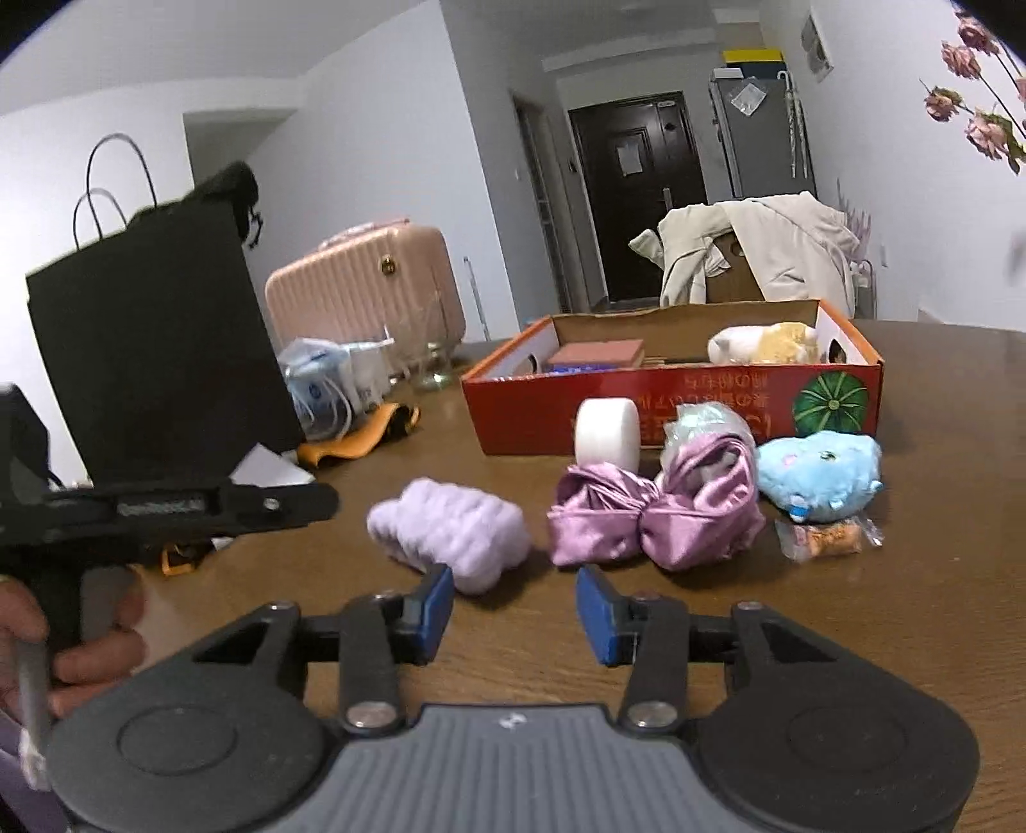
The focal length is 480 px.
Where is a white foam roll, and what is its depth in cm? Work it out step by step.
Position in the image: (605, 432)
Edges: (574, 435), (640, 435)
Apparent span = 640 - 574 = 66 px
Real span ≈ 4.4 cm
Distance from the camera = focal length * real span / apparent span = 480 * 4.4 / 66 = 32.0 cm
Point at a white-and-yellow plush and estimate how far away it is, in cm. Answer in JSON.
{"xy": [763, 342], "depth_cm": 38.7}
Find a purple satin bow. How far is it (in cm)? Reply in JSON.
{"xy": [653, 519], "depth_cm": 23.4}
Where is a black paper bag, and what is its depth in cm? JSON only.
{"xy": [154, 339], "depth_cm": 36.4}
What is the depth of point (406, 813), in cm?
3.9
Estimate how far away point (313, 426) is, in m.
0.630
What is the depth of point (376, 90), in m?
2.362
